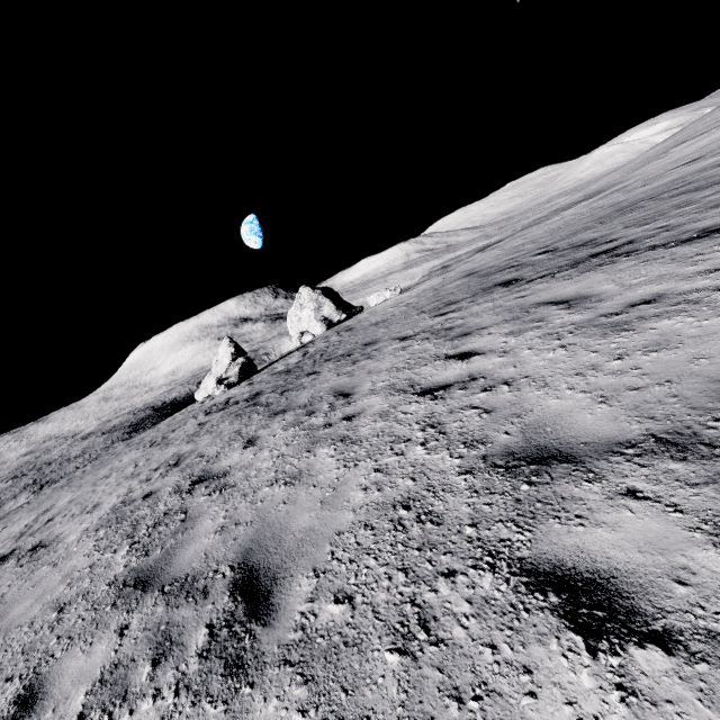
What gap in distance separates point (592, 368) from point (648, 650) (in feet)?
8.72

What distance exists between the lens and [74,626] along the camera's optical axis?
3547mm

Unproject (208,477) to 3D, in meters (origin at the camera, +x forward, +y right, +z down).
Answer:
(5.92, -2.49, 1.93)

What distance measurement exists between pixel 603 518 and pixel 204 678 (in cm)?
266

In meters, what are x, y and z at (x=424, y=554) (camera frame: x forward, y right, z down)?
(2.44, 0.44, 1.31)

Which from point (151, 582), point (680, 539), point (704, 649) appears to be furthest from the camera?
point (151, 582)

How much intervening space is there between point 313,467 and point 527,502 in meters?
2.68

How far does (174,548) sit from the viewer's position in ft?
13.6

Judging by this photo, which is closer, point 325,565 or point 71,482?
point 325,565

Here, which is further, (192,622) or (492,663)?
(192,622)

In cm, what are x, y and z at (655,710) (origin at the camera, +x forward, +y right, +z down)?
(131, 107, 127)

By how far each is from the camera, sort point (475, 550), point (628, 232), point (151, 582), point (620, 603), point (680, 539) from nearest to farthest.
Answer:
point (620, 603) → point (680, 539) → point (475, 550) → point (151, 582) → point (628, 232)

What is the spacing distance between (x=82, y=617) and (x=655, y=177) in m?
22.8

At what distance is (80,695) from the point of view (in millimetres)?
2643

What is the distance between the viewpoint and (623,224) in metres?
9.59

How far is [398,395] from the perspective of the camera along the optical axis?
17.6ft

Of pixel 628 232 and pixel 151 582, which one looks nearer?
pixel 151 582

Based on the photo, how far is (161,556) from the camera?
410cm

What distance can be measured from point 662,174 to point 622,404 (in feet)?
61.3

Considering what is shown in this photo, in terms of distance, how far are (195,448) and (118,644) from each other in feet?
18.5

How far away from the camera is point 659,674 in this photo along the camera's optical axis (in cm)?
139

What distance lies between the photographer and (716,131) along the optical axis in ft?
62.5

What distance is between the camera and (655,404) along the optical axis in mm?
2730
